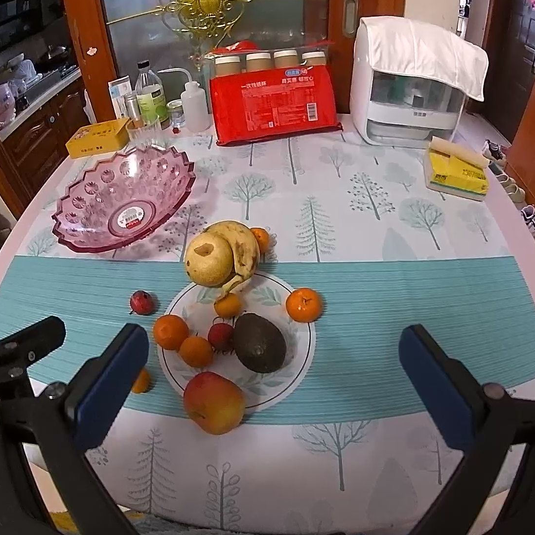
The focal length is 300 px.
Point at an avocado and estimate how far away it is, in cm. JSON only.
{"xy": [261, 342], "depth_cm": 31.1}
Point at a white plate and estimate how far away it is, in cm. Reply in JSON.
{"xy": [297, 367], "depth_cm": 33.6}
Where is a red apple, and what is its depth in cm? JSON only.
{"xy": [214, 401], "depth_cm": 25.6}
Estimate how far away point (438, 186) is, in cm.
53.4
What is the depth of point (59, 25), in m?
1.335
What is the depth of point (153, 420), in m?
0.288
